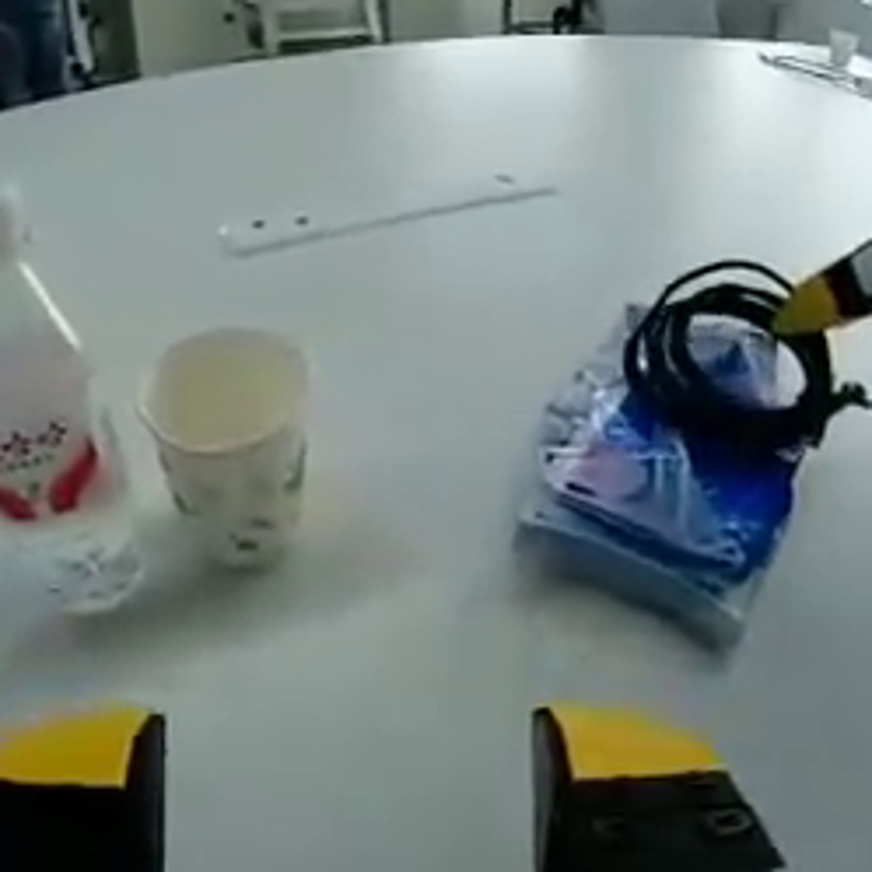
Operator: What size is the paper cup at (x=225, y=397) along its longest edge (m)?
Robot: 0.096m
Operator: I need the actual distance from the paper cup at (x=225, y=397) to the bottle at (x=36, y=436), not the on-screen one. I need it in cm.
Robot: 9.5cm
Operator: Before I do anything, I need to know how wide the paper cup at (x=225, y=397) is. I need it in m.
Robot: 0.052m
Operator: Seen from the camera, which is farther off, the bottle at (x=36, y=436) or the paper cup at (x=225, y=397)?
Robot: the paper cup
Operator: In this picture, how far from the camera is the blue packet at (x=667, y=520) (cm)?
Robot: 27.8cm
